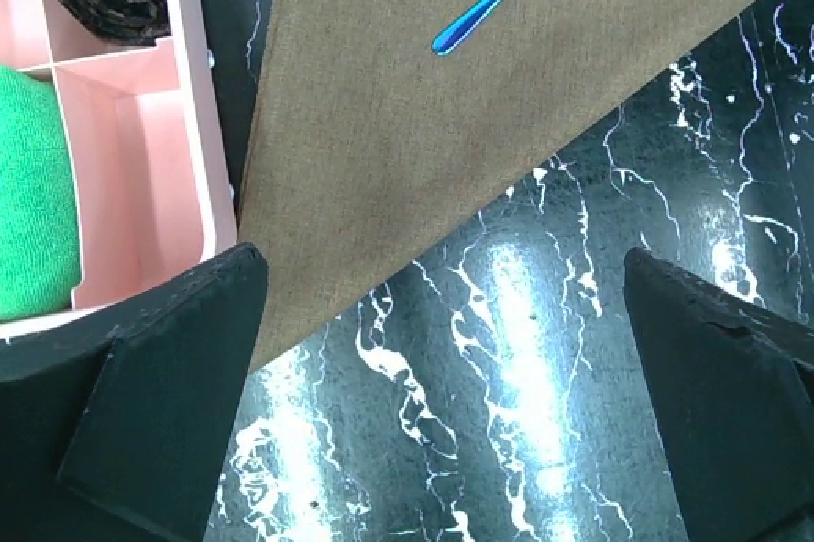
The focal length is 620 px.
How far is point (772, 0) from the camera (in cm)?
39.8
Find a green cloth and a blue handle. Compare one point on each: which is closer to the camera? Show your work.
Green cloth: at (16, 242), depth: about 25.7 cm
Blue handle: at (470, 19), depth: about 37.2 cm
Compare the depths: 25.7 < 37.2
Answer: green cloth
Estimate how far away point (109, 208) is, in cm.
30.6
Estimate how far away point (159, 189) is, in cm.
34.0
